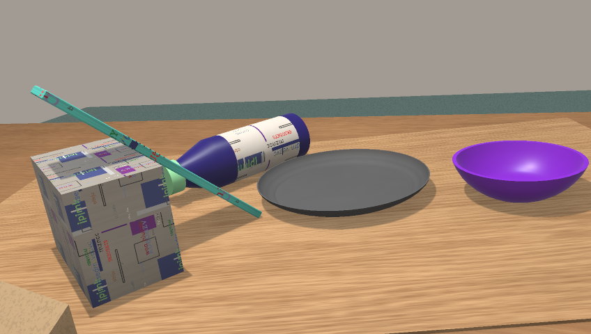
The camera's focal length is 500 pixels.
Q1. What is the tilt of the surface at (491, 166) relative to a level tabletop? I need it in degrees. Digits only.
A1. 45

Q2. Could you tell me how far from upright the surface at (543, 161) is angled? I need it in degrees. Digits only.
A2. 38

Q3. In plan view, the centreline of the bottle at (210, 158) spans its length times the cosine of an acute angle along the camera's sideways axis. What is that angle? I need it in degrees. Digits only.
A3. 42

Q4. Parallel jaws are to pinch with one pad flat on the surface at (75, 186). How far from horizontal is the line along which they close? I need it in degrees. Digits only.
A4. 90

